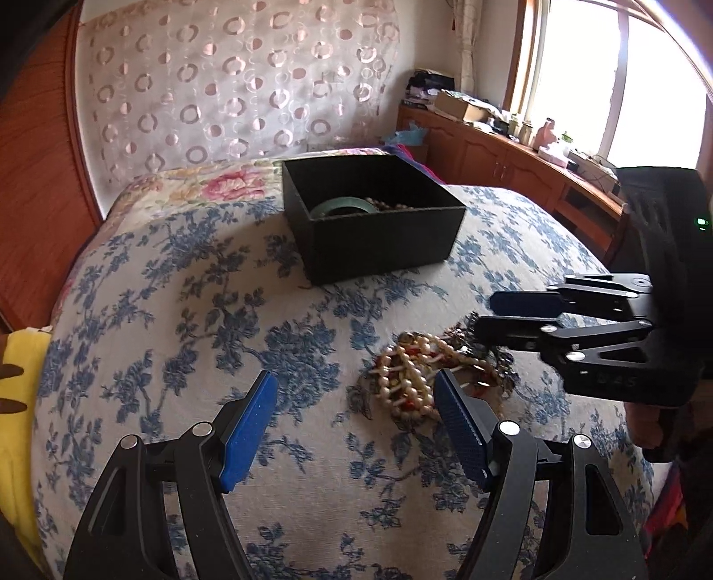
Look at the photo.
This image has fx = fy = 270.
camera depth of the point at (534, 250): 27.8 centimetres.
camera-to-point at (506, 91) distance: 128.0 centimetres.
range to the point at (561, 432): 13.2 centimetres.
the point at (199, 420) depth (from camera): 12.6 centimetres.
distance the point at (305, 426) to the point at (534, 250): 31.1 centimetres.
